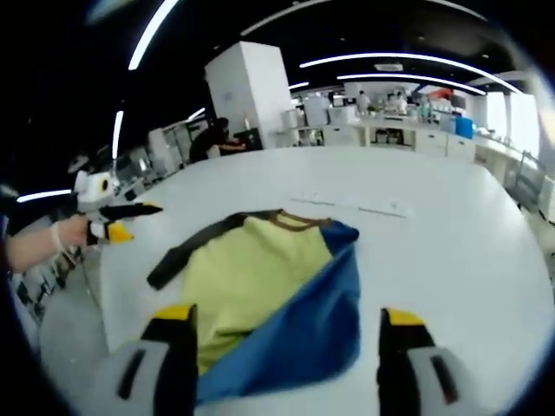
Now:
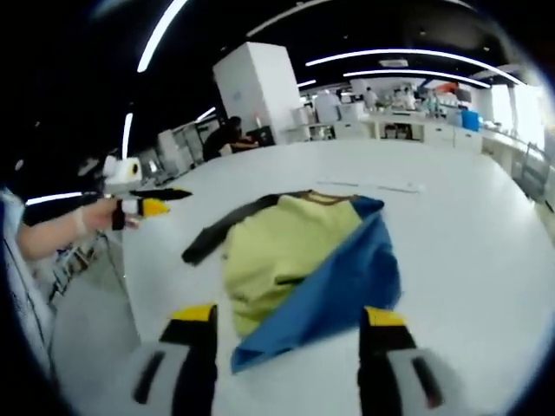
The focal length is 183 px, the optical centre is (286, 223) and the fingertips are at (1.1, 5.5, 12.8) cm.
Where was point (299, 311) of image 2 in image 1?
[240, 366]
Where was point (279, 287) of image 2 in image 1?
[221, 340]
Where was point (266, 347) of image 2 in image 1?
[207, 397]
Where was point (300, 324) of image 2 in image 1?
[242, 378]
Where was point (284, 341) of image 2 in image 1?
[224, 392]
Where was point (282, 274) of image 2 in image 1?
[223, 327]
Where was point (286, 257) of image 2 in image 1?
[233, 303]
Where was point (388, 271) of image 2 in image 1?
[348, 328]
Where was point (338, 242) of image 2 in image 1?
[300, 282]
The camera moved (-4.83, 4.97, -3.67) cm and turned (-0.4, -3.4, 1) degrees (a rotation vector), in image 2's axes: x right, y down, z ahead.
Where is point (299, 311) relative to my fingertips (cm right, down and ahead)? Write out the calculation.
In image 1: (240, 366)
Lens distortion: too large to triangulate
Estimated depth ≈ 17.7 cm
Right of the camera ≈ 1.4 cm
Down from the camera ≈ 9.3 cm
From the fingertips = (right, down, depth) - fingertips = (1.4, 9.3, 17.7) - (1.1, 5.5, 12.8) = (0.3, 3.8, 4.9) cm
Is that point where the fingertips would close? no
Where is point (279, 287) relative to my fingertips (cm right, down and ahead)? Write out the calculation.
In image 1: (221, 340)
Lens distortion: too large to triangulate
Estimated depth ≈ 19.7 cm
Right of the camera ≈ -0.7 cm
Down from the camera ≈ 7.2 cm
From the fingertips = (right, down, depth) - fingertips = (-0.7, 7.2, 19.7) - (1.1, 5.5, 12.8) = (-1.8, 1.7, 6.9) cm
Is that point where the fingertips would close? no
